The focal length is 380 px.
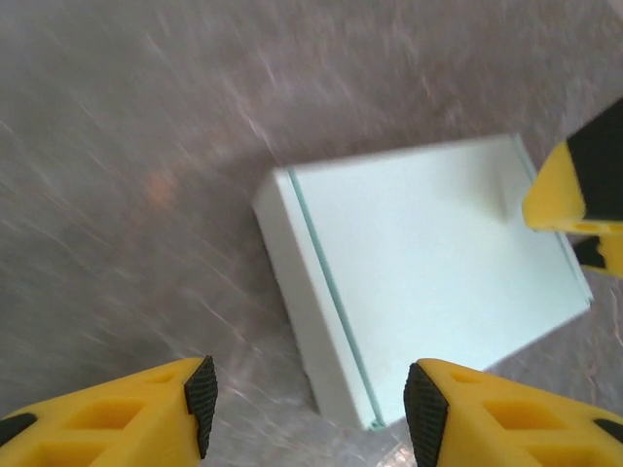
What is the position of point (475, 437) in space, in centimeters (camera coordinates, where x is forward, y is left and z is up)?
(5.9, -2.6, -3.2)

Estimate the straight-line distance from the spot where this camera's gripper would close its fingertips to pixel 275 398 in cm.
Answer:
8.0

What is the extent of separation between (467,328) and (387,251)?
4.9 cm

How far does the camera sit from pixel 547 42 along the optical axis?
357 millimetres

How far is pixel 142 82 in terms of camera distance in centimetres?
18.5

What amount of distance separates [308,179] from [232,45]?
11.1 centimetres

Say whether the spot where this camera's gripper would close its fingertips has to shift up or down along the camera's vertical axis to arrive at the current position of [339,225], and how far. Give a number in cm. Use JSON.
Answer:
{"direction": "up", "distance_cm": 3.8}

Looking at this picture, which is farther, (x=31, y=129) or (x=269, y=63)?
(x=269, y=63)

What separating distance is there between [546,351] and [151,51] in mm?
284

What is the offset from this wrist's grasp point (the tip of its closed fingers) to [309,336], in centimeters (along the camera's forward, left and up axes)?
(6.5, 0.0, -0.7)

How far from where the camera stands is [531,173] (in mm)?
215

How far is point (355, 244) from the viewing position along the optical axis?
15.4 centimetres

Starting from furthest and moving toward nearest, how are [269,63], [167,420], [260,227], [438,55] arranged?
1. [438,55]
2. [269,63]
3. [260,227]
4. [167,420]

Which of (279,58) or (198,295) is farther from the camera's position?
(279,58)

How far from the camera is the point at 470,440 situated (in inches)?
2.39

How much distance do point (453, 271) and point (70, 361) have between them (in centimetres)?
15.8

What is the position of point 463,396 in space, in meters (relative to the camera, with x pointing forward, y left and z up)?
(0.070, -0.029, -0.030)

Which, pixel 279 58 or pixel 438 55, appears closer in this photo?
pixel 279 58

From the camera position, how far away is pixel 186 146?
184mm

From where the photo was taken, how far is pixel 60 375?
0.452 feet

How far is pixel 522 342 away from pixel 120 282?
17.8 cm

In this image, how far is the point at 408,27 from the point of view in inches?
11.04

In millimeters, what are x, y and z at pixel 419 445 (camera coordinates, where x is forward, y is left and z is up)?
(86, -25, -48)

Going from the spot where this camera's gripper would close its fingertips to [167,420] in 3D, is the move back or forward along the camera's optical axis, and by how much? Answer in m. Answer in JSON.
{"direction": "back", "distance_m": 0.027}

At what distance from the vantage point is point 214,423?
0.499ft

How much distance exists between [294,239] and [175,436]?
8.7 cm

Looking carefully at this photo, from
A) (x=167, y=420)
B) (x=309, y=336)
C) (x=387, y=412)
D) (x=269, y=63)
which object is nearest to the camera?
(x=167, y=420)
